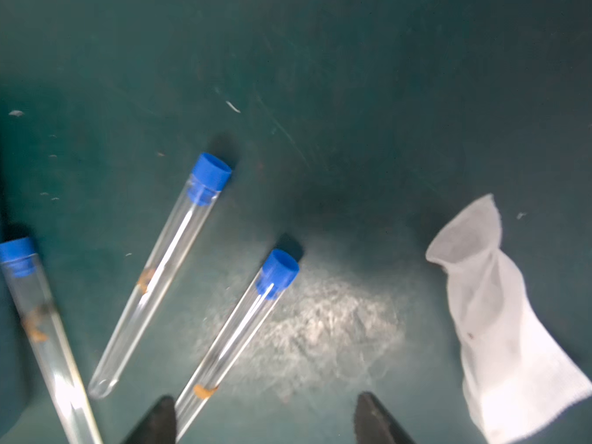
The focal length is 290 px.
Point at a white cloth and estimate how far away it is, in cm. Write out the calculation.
Position in the image: (524, 381)
Edges: (441, 230), (545, 425)
Size in pixels = sqrt((545 - 441)^2 + (425 - 230)^2) = 221 px
Actual size ≈ 9.3 cm
Depth = focal length * actual size / size in pixels = 290 * 9.3 / 221 = 12.2 cm
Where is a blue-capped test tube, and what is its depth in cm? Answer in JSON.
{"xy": [210, 174], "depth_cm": 13.4}
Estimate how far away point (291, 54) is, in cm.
12.7
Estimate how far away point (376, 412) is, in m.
0.079
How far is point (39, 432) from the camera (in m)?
0.226
